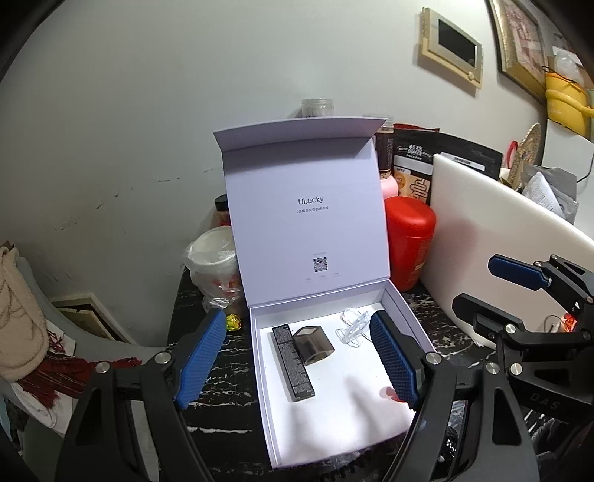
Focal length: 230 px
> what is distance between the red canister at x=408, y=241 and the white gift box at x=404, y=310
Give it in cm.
10.4
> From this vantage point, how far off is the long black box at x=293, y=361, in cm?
27.9
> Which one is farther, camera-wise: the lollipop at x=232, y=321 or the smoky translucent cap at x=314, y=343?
lollipop
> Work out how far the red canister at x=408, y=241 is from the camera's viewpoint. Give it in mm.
314
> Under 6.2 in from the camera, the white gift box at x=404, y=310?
No
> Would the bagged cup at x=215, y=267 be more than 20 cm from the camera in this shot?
Yes
